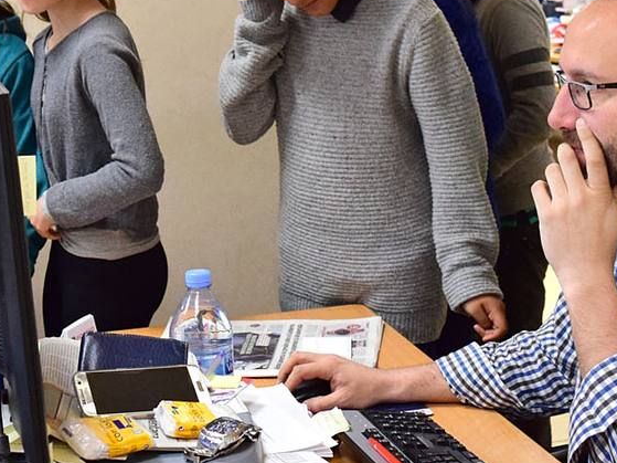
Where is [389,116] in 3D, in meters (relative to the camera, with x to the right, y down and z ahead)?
(0.14, -0.21, 2.25)

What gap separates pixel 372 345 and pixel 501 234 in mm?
941

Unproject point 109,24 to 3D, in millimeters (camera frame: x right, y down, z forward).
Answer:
(-378, -393, 2334)

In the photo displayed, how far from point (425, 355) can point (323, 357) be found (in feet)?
1.08

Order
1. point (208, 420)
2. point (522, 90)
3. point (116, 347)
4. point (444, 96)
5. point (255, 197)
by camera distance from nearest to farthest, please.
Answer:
point (208, 420)
point (116, 347)
point (444, 96)
point (522, 90)
point (255, 197)

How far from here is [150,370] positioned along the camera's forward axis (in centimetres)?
146

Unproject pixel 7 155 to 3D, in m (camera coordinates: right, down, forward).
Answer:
(-0.25, -0.06, 1.01)

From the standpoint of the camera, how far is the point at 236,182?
3.60 m

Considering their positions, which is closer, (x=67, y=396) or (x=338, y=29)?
(x=67, y=396)

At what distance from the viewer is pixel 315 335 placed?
2105mm

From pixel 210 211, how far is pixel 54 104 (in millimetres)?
1272

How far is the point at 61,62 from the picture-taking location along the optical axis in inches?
91.9

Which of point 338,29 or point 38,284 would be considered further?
point 38,284

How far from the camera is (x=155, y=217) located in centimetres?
242

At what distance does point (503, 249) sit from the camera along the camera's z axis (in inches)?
114

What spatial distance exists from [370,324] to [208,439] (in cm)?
91

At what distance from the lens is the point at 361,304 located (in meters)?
2.31

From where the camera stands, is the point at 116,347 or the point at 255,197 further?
the point at 255,197

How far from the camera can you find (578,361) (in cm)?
147

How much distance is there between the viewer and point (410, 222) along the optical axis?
227cm

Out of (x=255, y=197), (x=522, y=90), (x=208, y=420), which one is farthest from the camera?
(x=255, y=197)

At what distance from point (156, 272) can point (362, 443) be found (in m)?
0.90

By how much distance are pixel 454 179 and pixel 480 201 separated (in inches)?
2.4
